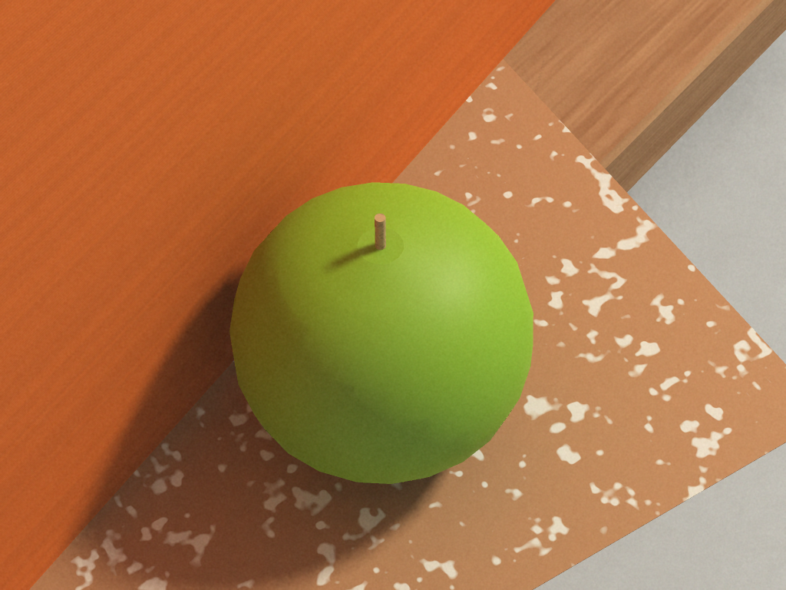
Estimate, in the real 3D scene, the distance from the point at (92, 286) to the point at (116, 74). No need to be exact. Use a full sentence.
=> The actual distance between the point at (92, 286) and the point at (116, 74) is close to 53 mm.
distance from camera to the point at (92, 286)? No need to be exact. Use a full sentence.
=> Looking through the camera, the point at (92, 286) is about 348 mm away.
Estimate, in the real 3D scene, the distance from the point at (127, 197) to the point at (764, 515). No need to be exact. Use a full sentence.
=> The segment joining the point at (127, 197) and the point at (764, 515) has a length of 1112 mm.
